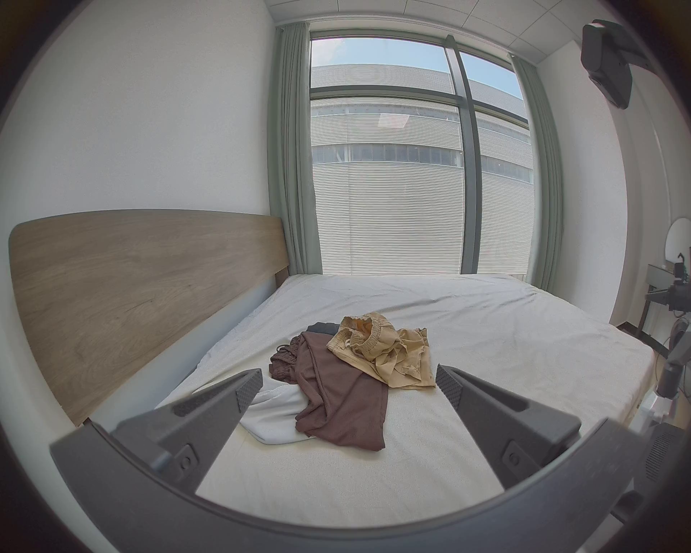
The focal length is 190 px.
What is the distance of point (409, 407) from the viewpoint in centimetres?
36.4

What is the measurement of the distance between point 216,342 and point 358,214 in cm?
133.0

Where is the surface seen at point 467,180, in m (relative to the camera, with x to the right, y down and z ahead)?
(1.090, -0.858, 1.356)

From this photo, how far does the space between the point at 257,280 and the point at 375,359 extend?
77.9 centimetres

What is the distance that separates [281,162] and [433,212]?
1.32 m

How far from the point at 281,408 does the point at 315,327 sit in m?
0.33

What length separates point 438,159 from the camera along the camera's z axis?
135.3 cm

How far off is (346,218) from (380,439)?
1.46 metres

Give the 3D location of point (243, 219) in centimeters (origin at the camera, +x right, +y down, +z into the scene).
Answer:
(-52.6, -29.5, 86.8)

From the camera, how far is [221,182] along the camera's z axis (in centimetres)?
74.9

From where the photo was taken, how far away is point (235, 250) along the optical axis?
796mm

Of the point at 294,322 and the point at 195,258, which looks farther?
the point at 294,322

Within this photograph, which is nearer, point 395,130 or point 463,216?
point 395,130

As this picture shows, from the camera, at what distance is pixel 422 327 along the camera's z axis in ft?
2.28

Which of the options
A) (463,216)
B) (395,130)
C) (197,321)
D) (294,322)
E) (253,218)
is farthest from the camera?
(463,216)

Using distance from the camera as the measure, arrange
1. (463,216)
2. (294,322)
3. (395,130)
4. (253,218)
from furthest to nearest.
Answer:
(463,216)
(395,130)
(253,218)
(294,322)

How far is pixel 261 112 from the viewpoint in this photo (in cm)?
103.6

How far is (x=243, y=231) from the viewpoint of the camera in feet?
2.85

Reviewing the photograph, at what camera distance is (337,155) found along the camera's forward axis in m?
1.39

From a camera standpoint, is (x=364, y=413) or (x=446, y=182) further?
(x=446, y=182)

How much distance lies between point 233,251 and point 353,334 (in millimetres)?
658

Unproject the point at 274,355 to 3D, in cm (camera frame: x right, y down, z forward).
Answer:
(-20.9, 23.3, 50.7)

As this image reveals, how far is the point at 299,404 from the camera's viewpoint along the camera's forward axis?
33.5 centimetres
